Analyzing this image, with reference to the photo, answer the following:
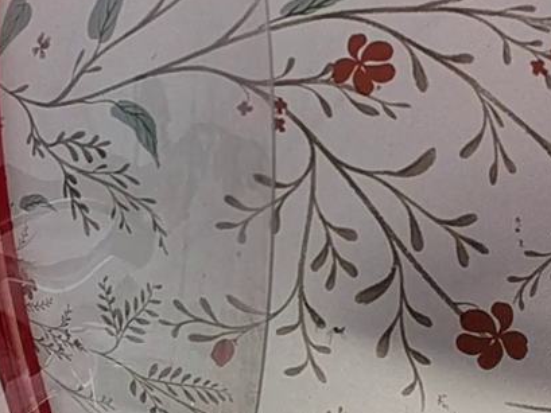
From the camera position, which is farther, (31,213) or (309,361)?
(31,213)

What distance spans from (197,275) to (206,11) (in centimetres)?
8.0

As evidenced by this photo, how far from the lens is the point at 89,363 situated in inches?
6.58

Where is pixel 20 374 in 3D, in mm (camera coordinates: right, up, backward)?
(-116, -77, -178)

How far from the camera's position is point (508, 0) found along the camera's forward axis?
9.3 centimetres

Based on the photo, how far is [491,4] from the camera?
3.75 inches

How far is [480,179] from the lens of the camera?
4.04 inches

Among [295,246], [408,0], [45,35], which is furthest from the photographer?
[45,35]

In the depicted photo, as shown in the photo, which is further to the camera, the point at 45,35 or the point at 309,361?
the point at 45,35

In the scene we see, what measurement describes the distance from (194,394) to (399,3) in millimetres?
135

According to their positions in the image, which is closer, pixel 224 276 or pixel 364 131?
pixel 364 131

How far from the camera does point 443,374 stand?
4.38 inches

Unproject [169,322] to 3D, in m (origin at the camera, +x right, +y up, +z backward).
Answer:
(-0.035, -0.038, -0.146)

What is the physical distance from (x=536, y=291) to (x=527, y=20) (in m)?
0.065

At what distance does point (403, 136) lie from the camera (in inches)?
4.29

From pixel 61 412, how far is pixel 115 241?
99 millimetres

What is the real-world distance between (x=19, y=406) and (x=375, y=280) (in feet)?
0.565

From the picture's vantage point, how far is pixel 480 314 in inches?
4.17

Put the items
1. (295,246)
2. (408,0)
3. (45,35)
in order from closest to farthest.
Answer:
1. (408,0)
2. (295,246)
3. (45,35)

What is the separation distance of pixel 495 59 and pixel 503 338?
0.223ft

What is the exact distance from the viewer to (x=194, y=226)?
0.137 meters

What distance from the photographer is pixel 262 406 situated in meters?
0.136

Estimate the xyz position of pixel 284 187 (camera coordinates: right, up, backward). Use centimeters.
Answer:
(0.3, 0.5, -12.3)
